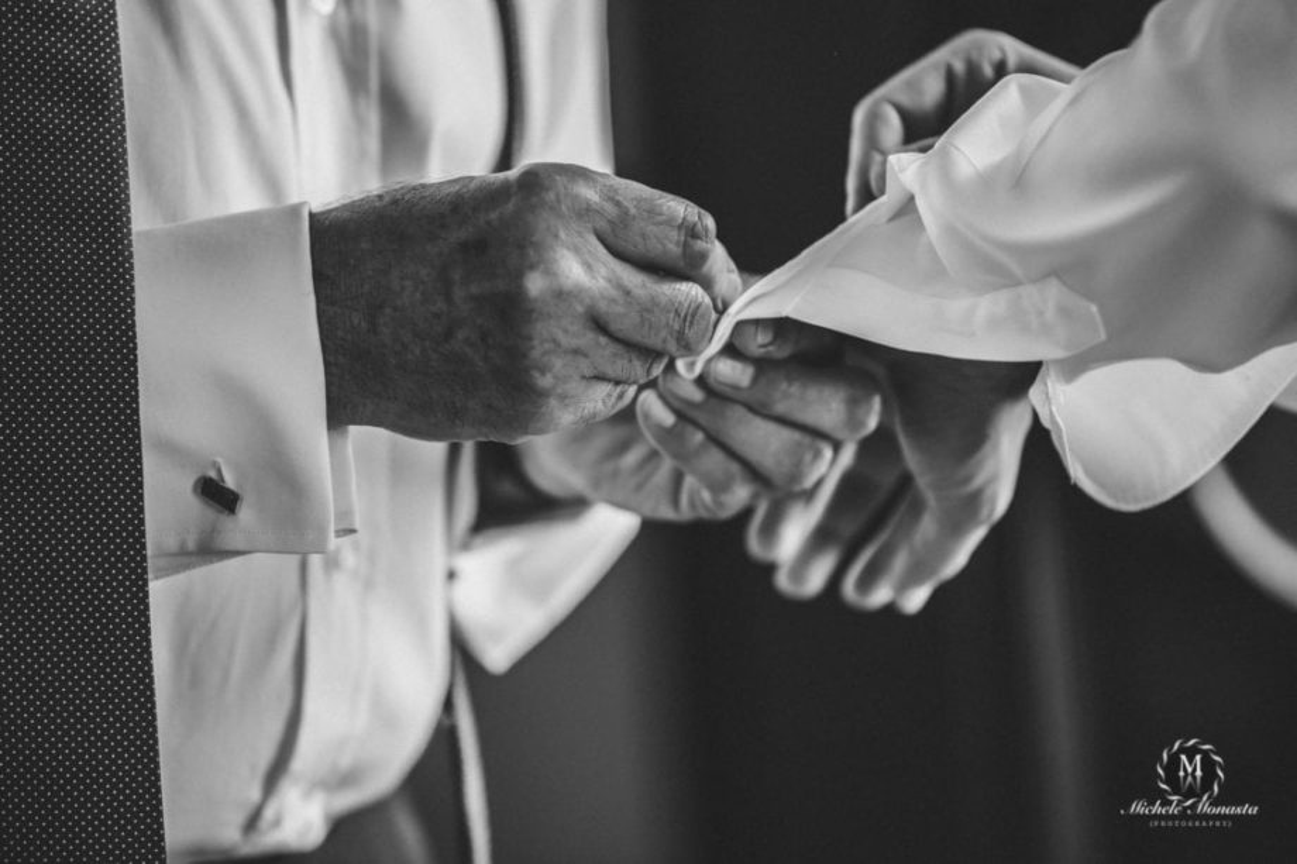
Question: What depth would a depth sensor at the camera report for the shirt cuff located at (234, 393) (cm)? Number only.
Answer: 57.6

